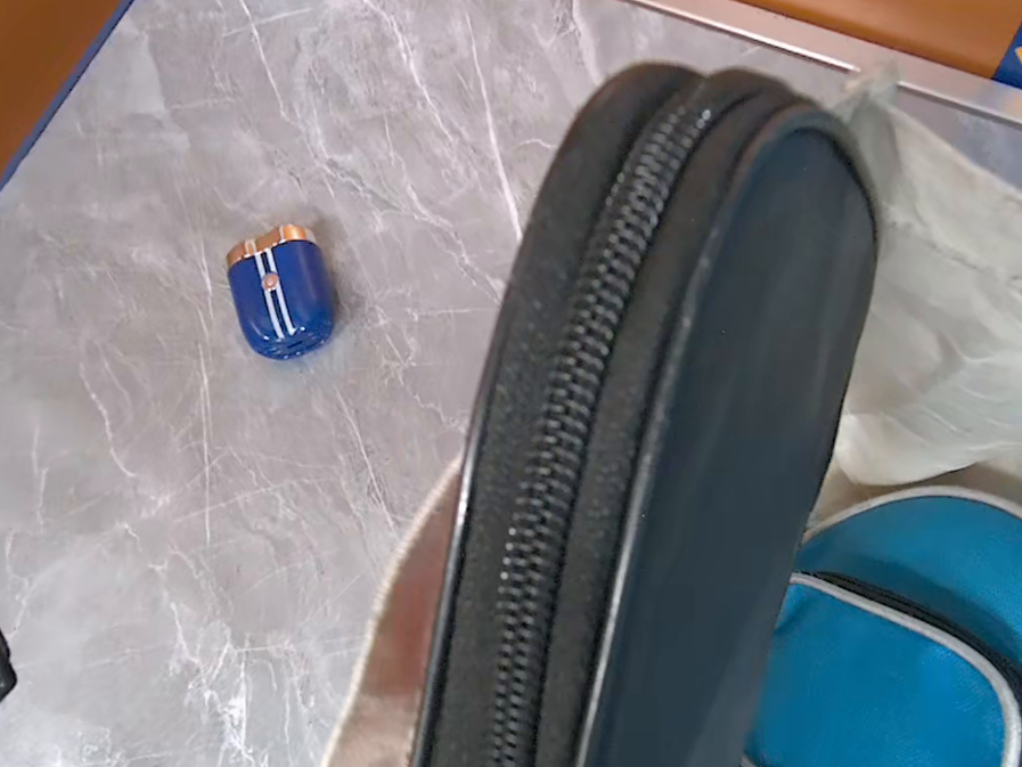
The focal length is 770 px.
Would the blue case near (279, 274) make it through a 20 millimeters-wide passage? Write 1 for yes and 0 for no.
0

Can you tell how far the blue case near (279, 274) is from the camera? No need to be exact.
45 centimeters

